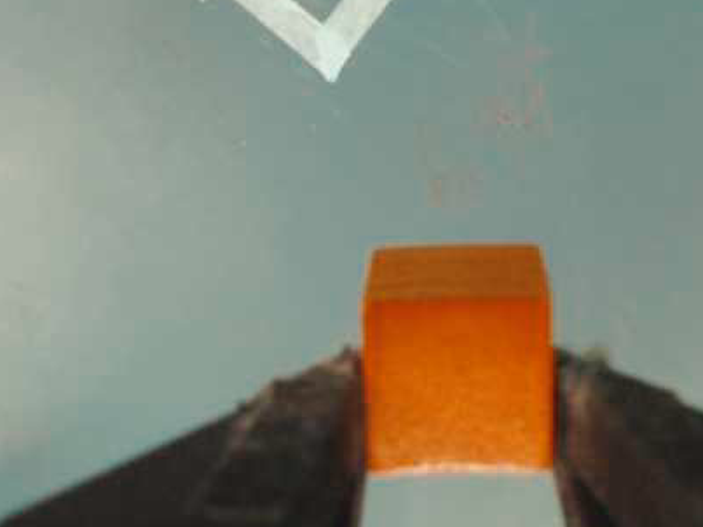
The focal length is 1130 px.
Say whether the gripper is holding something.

yes

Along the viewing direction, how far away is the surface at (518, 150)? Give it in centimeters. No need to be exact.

~37 centimetres.

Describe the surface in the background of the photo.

a smooth grey-blue surface with faint scuffs

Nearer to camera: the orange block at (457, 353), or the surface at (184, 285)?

The orange block at (457, 353).

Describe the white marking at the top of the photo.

a V-shaped corner of white lines

